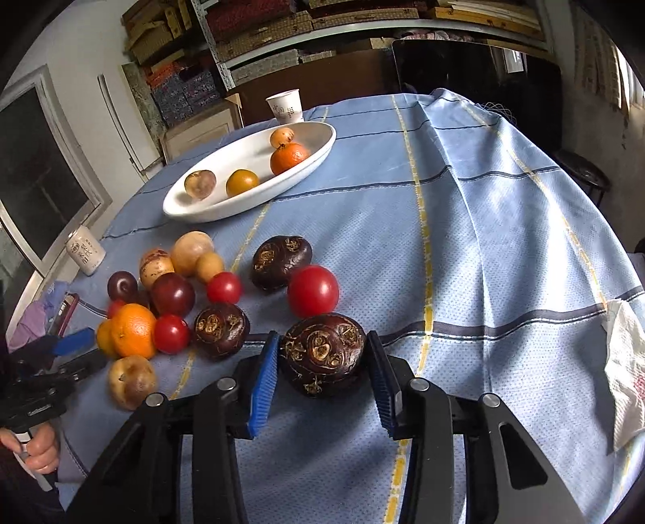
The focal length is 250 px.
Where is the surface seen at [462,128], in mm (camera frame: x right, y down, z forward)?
(216, -228, 293)

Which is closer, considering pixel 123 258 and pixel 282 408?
pixel 282 408

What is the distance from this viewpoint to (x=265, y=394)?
0.080 meters

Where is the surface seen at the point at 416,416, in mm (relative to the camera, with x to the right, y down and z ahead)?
(28, 43, 63)

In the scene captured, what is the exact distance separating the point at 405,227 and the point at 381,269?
48 millimetres

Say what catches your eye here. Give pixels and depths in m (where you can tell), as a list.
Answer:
- red tomato (313, 291): 0.138 m
- dark knobbly fruit (323, 355): 0.105 m
- crumpled tissue (625, 375)
- blue tablecloth (504, 242): 0.150 m

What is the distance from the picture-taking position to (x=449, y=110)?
34.9cm

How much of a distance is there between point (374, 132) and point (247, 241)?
0.272 m

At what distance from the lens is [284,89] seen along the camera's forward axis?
1.040 metres

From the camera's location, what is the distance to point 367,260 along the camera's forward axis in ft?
0.578

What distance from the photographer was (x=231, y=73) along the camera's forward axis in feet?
3.293

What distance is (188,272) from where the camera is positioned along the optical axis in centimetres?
20.6

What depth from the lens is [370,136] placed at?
33.3cm

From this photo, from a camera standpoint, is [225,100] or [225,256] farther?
[225,100]

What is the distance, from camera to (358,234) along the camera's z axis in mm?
196

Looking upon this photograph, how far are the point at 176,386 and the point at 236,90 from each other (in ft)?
4.951

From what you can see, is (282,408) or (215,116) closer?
(282,408)
